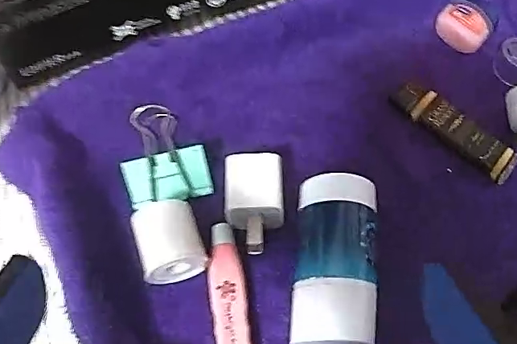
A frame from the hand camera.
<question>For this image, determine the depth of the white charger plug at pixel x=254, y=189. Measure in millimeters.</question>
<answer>about 224 millimeters</answer>
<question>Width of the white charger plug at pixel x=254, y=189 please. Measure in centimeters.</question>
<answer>about 2.7 centimeters</answer>
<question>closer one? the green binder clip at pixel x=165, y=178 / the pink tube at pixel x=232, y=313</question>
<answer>the pink tube</answer>
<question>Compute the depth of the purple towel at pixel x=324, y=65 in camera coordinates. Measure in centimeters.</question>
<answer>about 29.2 centimeters</answer>
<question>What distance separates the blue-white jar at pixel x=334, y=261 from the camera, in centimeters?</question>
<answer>about 19.3 centimeters</answer>
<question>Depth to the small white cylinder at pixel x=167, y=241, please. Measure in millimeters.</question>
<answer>about 212 millimeters</answer>
